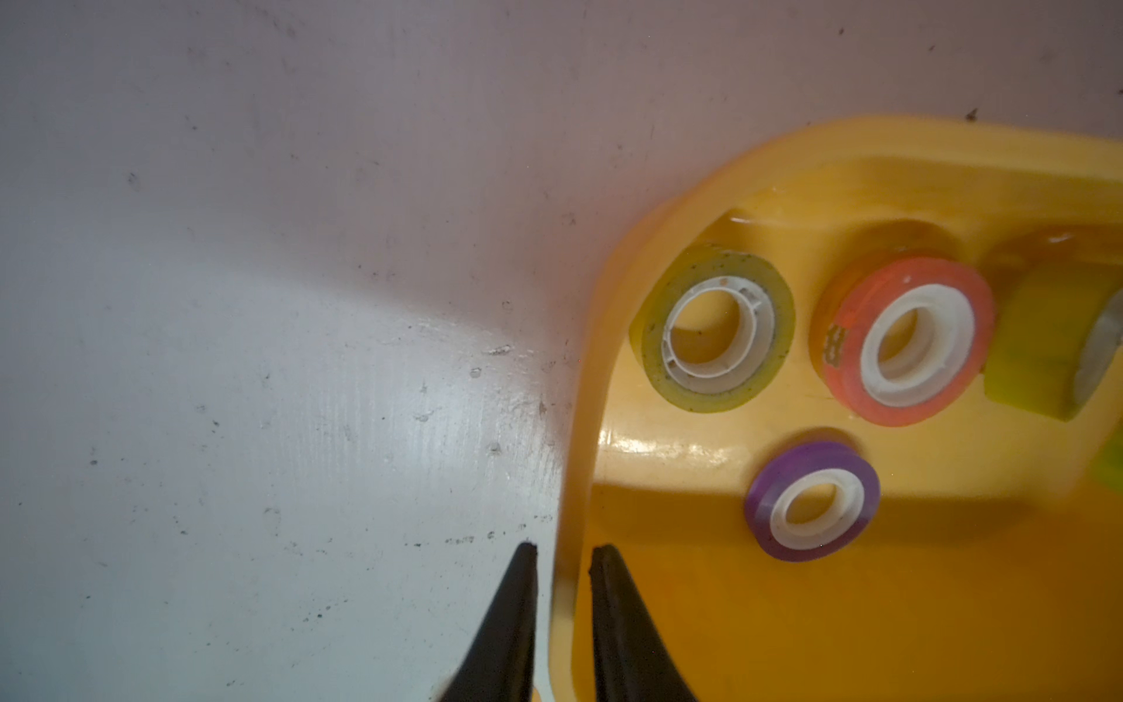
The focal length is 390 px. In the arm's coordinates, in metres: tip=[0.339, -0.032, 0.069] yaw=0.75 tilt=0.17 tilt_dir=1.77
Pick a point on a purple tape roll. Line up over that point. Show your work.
Purple tape roll: at (820, 461)
Where the gripper would land: (561, 568)
Gap right in the image ≈ 0.109 m
Gap up in the image ≈ -0.013 m (as if seen from straight overhead; perspective puts the point's pixel above the landing spot)
Image right, in the arm's axes = (cos(yaw), sin(yaw)) = (cos(0.75), sin(0.75)) = (0.732, 0.682)
Image up, in the arm's axes = (-sin(yaw), cos(yaw)) = (-0.682, 0.732)
Move = gap right * image right + gap up * image up = 0.109 * (0.732, 0.682) + (-0.013) * (-0.682, 0.732) = (0.089, 0.065) m
New position = tip + move = (0.339, -0.032) + (0.089, 0.065) = (0.428, 0.033) m
Distance to move = sqrt(0.089^2 + 0.065^2) = 0.110 m
Lined up to begin with (within 0.02 m)? 0.110 >= 0.02, so no
